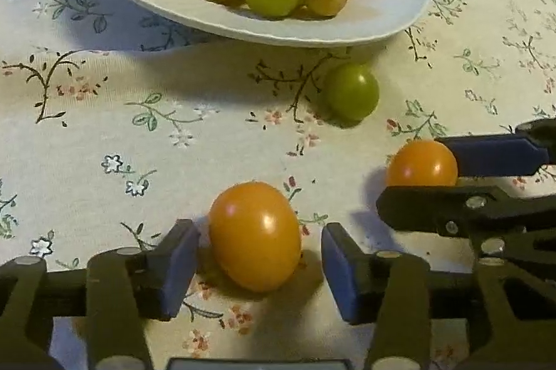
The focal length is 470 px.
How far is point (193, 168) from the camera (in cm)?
19.0
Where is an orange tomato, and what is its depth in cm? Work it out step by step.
Location: (254, 223)
Endpoints: (250, 181), (259, 292)
Size in pixels = √((259 − 250)² + (292 − 181)²) = 111 px
True size ≈ 3.7 cm
Distance = focal length × true size / size in pixels = 470 × 3.7 / 111 = 15.7 cm
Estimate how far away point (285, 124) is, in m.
0.218
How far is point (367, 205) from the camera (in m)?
0.194
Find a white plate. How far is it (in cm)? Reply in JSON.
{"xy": [390, 3], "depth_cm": 24.9}
